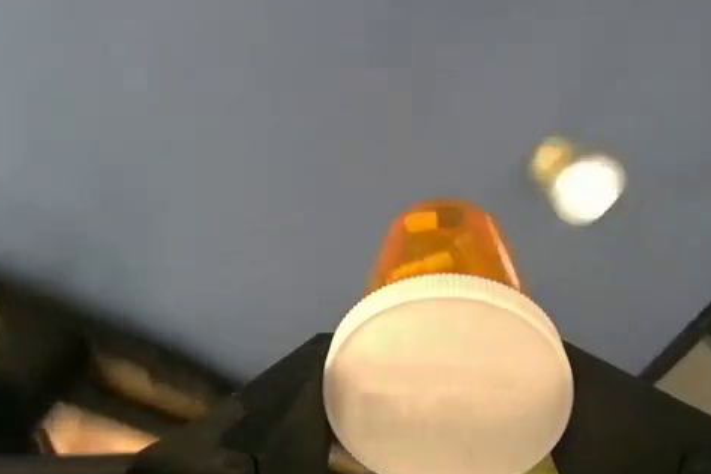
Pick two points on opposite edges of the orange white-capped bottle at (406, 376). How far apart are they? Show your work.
True size ≈ 4.3 cm
Opposite edges: (329, 422), (534, 301)
Apparent size = √((534 - 329)² + (422 - 301)²) = 238 px
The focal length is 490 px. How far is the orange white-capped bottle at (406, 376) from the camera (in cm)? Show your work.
Depth = focal length × true size / apparent size = 490 × 4.3 / 238 = 8.9 cm
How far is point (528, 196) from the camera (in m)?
0.287
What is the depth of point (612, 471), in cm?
7.5
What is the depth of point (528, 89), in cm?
25.9
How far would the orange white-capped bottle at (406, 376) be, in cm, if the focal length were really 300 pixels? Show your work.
Depth = focal length × true size / apparent size = 300 × 4.3 / 238 = 5.4 cm
